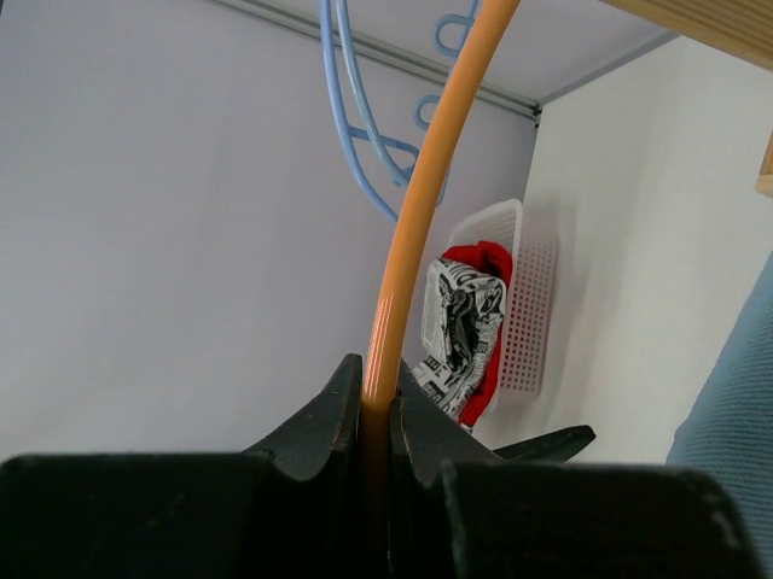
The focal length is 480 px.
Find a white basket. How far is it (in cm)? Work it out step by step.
Pixel: (500, 223)
Opposite edges: (495, 204), (536, 395)
Apparent span = sqrt((536 - 495)**2 + (395 - 204)**2) = 195 px
Actual span ~ 31.8 cm
Distance from the camera = focal length * actual span / apparent span = 480 * 31.8 / 195 = 78.3 cm
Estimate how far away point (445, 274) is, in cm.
75.7
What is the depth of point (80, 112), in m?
0.758
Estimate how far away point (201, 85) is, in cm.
80.9
